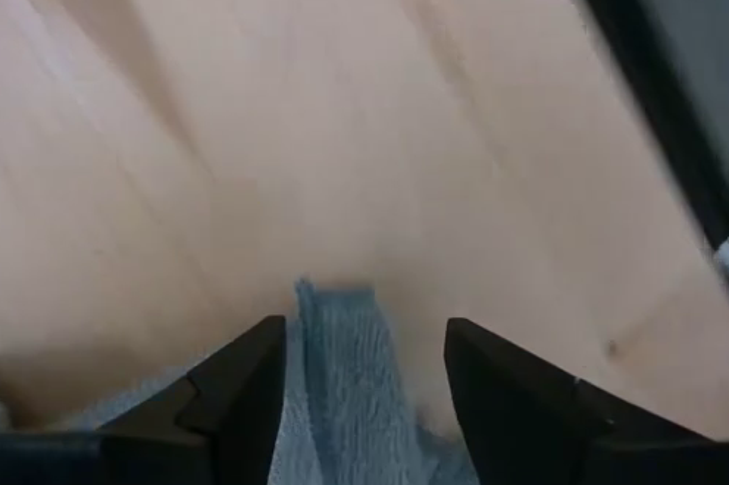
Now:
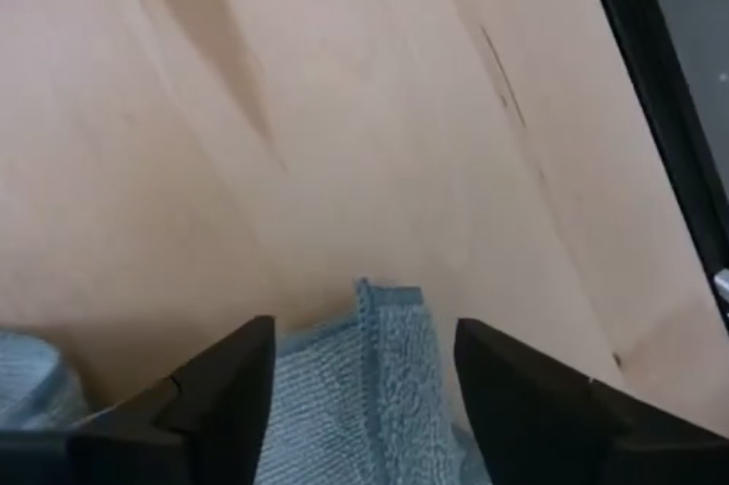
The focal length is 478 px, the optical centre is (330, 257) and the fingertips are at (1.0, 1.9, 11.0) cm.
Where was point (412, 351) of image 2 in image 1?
[364, 355]
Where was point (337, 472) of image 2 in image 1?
out of view
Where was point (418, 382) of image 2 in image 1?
[372, 387]
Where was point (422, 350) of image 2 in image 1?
[375, 353]
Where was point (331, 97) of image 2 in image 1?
[254, 90]
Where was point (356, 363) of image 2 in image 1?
[299, 371]
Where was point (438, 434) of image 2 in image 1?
[400, 440]
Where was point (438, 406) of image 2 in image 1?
[398, 411]
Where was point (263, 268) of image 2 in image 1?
[192, 278]
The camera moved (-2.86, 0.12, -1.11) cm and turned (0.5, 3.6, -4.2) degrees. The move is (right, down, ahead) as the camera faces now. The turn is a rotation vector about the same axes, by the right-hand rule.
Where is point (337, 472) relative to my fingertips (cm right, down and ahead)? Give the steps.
Match in image 1: out of view, so can't triangulate
Estimated depth ~ 13.4 cm
Right of the camera = (x - centre x) * depth / focal length = (337 - 330) * 13.4 / 478 = 0.2 cm
Down from the camera = (y - centre y) * depth / focal length = (472 - 257) * 13.4 / 478 = 6.0 cm
From the fingertips = (right, down, depth) - fingertips = (0.2, 6.0, 13.4) - (1.0, 1.9, 11.0) = (-0.8, 4.1, 2.4) cm
Between the fingers? no
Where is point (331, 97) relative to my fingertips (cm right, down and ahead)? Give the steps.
Match in image 1: (254, 90)
Lens distortion: small
Without the rotation = (254, 90) rotated by (-0.5, -3.6, 4.2) degrees = (236, 87)
Parallax in x = 236 - 331 = -95 px
Pixels from centre = 236 - 330 = -94 px
Depth = (focal length * move right - pixels from centre * move ahead) / parallax = (478 * (-2.86) - (-94) * (-1.11)) / (-95) = (-1367.08 - 104.34) / (-95) = -1471.42 / (-95) = 15.5 cm
Right of the camera = (x - centre x) * depth / focal length = (331 - 330) * 15.5 / 478 = 0.0 cm
Down from the camera = (y - centre y) * depth / focal length = (97 - 257) * 15.5 / 478 = -5.2 cm
From the fingertips = (right, down, depth) - fingertips = (0.0, -5.2, 15.5) - (1.0, 1.9, 11.0) = (-1.0, -7.1, 4.5) cm
Between the fingers? no
